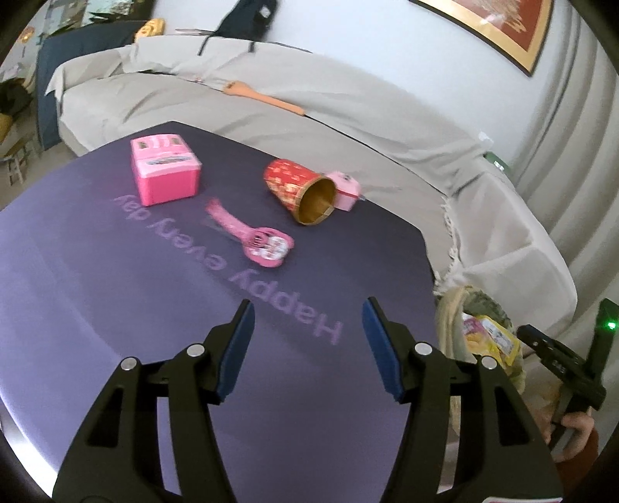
Query: What's the camera's distance to point (462,93)? (in inches)
Result: 30.1
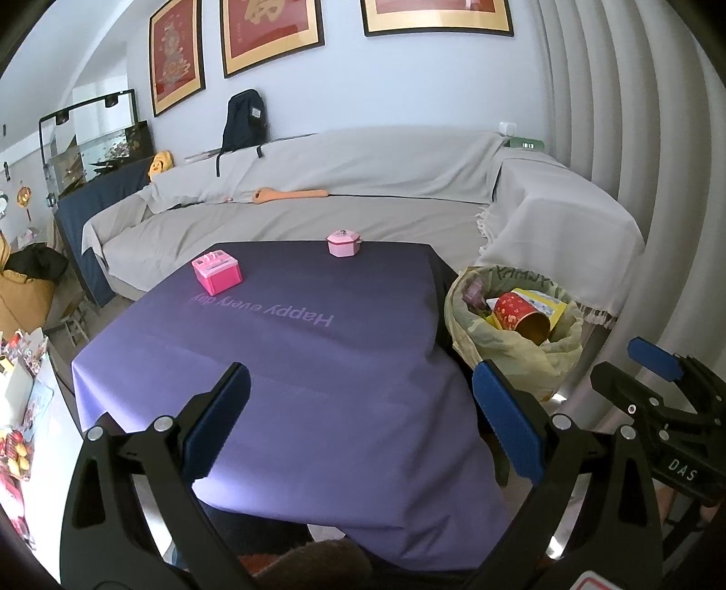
Query: What's the camera's distance to point (150,254)? (in inches)
Result: 38.1
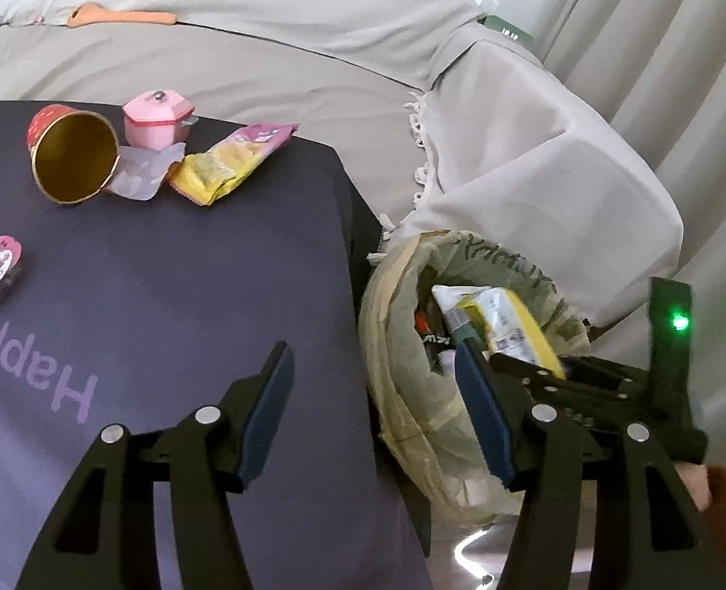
Query: What's the camera's distance to point (167,188)? (in inches)
Result: 8.6
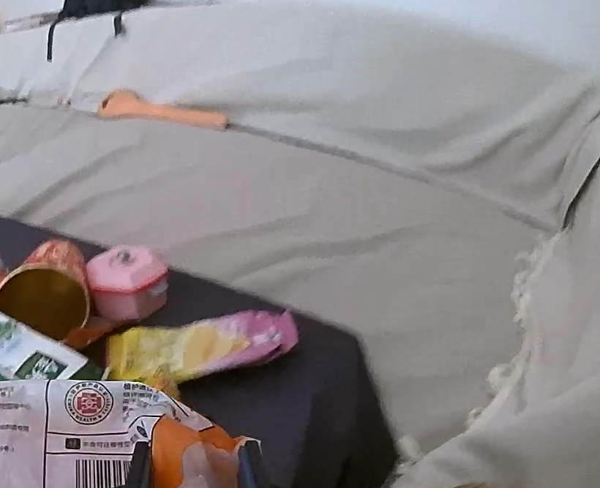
Query: What's the camera's distance to point (186,174)? (in inches)
Result: 26.6
